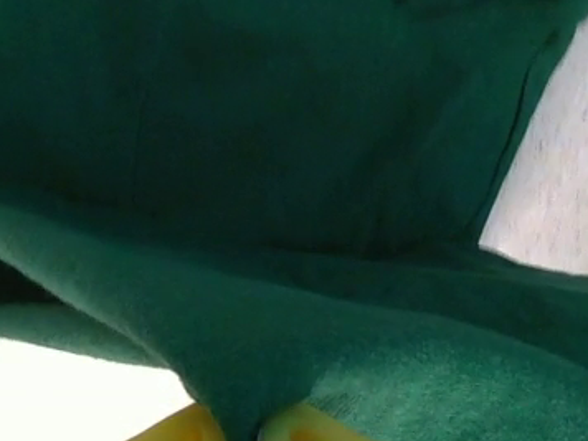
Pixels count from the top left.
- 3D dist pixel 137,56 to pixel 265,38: 0.057 m
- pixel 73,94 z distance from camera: 0.227 m
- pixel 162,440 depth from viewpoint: 0.077 m
